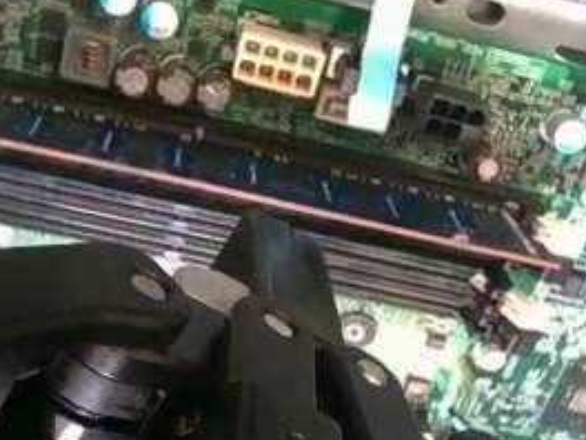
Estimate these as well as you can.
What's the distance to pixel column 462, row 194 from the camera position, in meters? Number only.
0.210
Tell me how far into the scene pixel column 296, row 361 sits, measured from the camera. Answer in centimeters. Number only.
11.0
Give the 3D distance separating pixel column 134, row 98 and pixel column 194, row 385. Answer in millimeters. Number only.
100
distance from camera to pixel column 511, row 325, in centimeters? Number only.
21.6
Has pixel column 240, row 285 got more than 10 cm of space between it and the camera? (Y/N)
Y
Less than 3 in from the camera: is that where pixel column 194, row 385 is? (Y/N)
N
